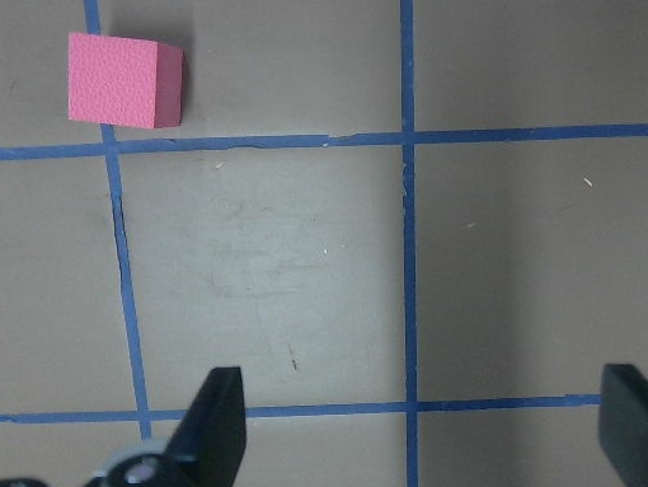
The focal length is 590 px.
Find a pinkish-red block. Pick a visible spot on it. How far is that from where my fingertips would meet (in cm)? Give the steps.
Where the fingertips would meet: pixel (421, 374), depth ≈ 15.9 cm
Pinkish-red block: pixel (123, 79), depth ≈ 41.0 cm
Forward = object depth - fingertip depth = 41.0 - 15.9 = 25.1 cm
Right of the fingertips ≈ -18.8 cm
Down from the fingertips ≈ -14.2 cm
Straight-line distance = √(forward² + right² + down²) = √(25.1² + (-18.8)² + (-14.2)²) = 34.4 cm
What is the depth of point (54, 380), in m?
0.528
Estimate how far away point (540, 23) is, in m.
0.464
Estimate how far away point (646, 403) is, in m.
0.121
